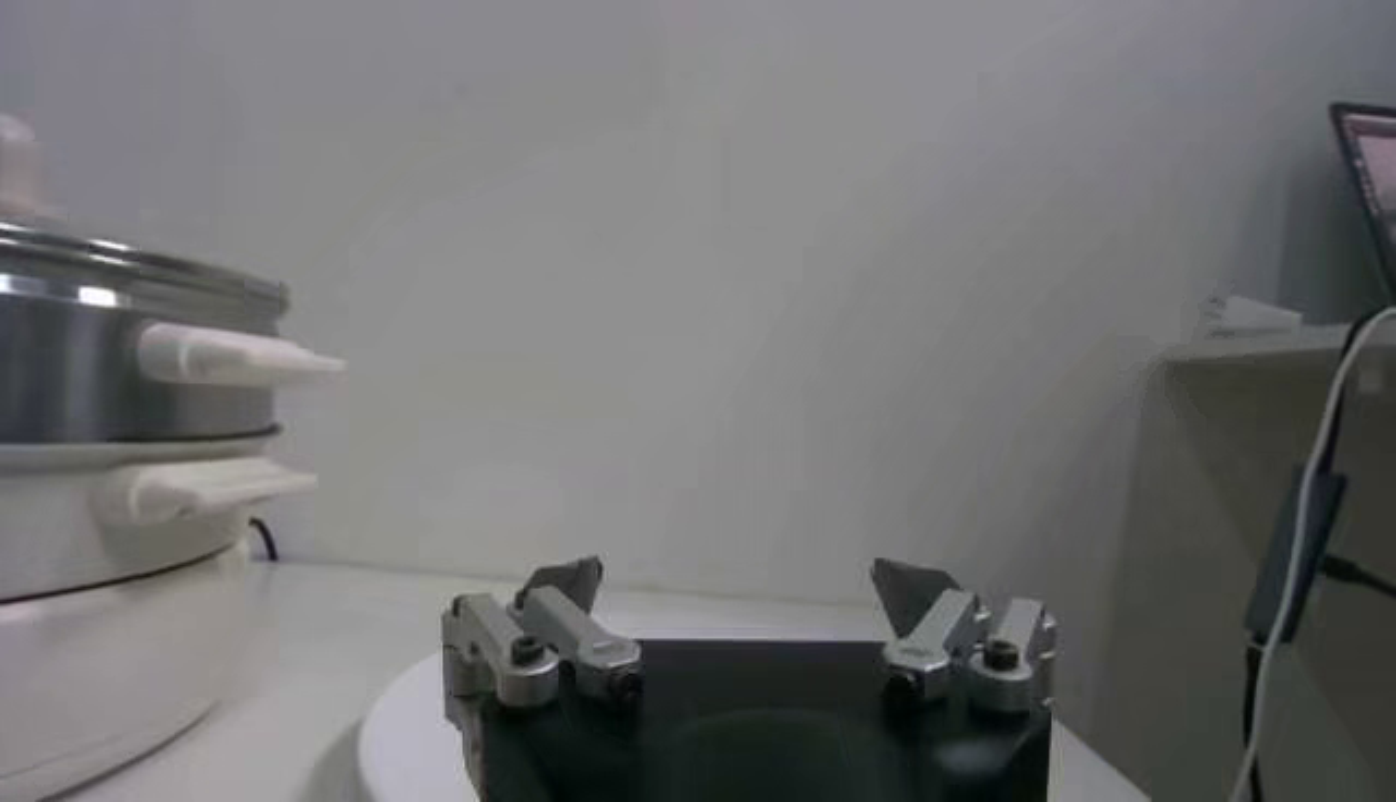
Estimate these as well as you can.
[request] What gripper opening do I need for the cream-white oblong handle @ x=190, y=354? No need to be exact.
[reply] 2cm
